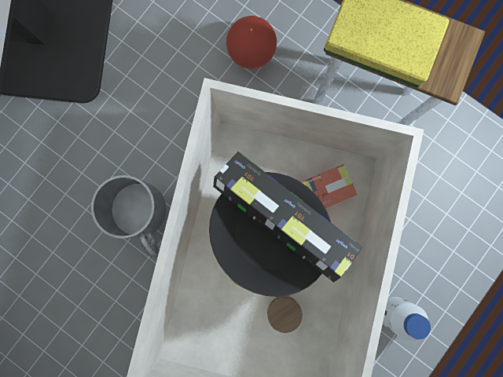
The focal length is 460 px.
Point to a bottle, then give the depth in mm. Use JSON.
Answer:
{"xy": [406, 320], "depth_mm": 588}

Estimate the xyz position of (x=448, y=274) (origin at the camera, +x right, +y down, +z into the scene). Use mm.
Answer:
(290, 127, 685)

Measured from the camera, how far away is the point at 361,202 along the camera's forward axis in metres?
0.692

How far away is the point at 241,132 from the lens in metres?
0.703

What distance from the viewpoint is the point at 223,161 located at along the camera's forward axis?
0.699 m

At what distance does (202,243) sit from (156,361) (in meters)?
0.174

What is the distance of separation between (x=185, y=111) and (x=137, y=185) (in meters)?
0.135

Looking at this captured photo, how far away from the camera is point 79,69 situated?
2.317 ft

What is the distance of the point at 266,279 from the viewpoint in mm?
556

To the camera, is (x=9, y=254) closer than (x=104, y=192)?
No

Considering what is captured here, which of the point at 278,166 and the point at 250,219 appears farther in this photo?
the point at 278,166

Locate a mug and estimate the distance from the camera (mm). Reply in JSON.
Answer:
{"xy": [130, 210], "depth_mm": 692}

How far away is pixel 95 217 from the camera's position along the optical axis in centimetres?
61.2

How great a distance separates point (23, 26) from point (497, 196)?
727 millimetres

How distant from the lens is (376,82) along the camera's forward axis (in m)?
0.712

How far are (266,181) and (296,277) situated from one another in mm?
123

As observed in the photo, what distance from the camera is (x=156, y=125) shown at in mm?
708

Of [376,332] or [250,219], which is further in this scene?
[250,219]

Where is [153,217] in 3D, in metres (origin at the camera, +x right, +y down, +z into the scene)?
(-0.130, 0.038, 0.619)
